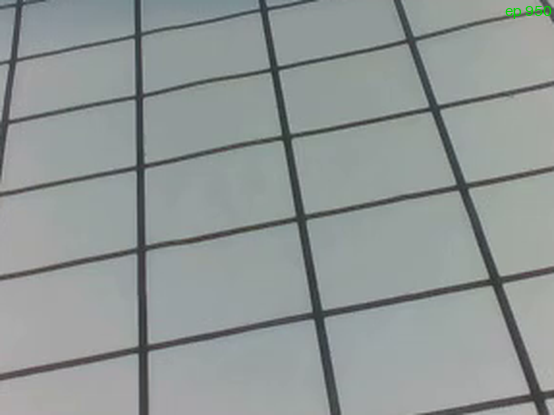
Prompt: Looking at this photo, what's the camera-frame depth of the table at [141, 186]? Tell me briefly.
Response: Somewhere near 13.5in.

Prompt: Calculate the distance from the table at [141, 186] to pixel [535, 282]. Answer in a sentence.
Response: My estimate is 4.6in.

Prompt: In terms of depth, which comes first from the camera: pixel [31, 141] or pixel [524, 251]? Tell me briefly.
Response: Pixel [524, 251], by the look of it.

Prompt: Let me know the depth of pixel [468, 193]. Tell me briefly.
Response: 12.5in from the camera.

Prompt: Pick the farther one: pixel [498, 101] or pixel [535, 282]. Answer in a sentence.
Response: I think pixel [498, 101].

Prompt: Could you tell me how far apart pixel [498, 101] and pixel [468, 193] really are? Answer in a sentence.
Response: It comes to 1.6in.

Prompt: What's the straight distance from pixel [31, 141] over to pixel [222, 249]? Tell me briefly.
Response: roughly 3.4in

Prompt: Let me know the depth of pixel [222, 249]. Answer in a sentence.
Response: Its depth is about 12.5in.

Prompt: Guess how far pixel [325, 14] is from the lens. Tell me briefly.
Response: About 15.4in from the camera.

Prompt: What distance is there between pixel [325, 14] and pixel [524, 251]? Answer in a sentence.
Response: That's roughly 5.0in.

